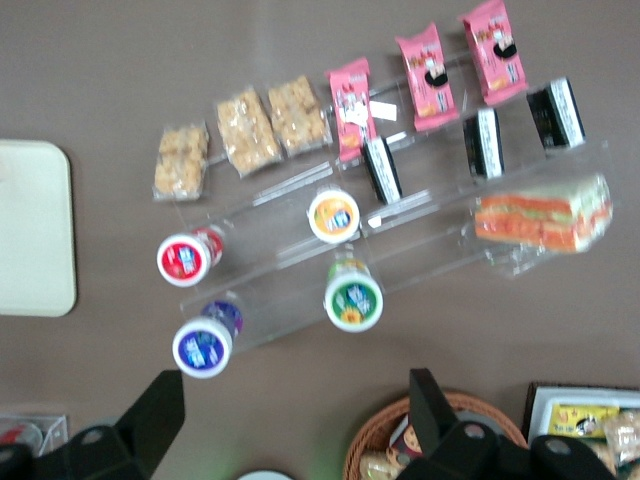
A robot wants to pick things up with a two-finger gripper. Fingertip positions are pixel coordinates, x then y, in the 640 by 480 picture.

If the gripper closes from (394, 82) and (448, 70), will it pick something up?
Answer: Yes

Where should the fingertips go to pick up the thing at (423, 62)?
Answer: [[390, 90], [454, 73]]

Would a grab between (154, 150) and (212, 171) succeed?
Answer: Yes

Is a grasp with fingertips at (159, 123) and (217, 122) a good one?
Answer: No

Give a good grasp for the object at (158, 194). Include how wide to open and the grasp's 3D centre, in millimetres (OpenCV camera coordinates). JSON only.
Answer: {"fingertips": [[155, 160], [213, 163]], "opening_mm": 84, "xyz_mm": [-200, -113, 549]}

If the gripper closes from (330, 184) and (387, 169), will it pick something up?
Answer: No

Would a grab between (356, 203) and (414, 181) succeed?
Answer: No

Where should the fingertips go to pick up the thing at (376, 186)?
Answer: [[358, 178], [399, 165]]

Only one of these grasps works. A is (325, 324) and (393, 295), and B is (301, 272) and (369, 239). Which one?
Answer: A

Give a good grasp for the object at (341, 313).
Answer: [[315, 302], [387, 285]]

